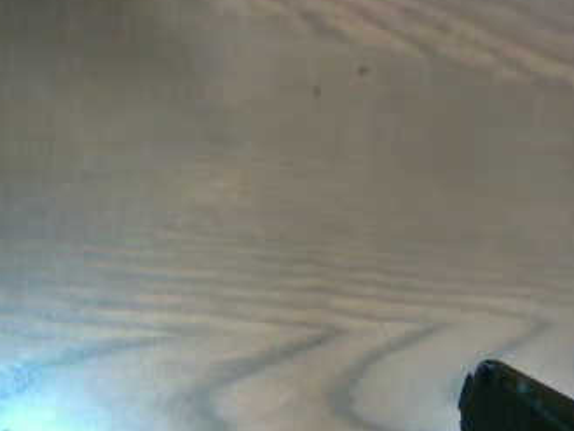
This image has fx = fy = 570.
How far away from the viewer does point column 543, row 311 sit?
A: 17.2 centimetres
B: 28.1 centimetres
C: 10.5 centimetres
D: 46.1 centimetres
D

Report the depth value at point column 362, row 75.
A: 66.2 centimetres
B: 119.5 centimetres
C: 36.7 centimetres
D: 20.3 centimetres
C

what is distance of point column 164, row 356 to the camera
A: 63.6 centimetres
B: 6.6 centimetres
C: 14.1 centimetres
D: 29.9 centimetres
D

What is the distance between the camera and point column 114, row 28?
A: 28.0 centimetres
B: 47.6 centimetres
A

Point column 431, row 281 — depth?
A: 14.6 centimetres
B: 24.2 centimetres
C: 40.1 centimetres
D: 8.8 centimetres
C

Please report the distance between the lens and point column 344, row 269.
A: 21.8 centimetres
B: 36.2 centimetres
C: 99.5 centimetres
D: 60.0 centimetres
B

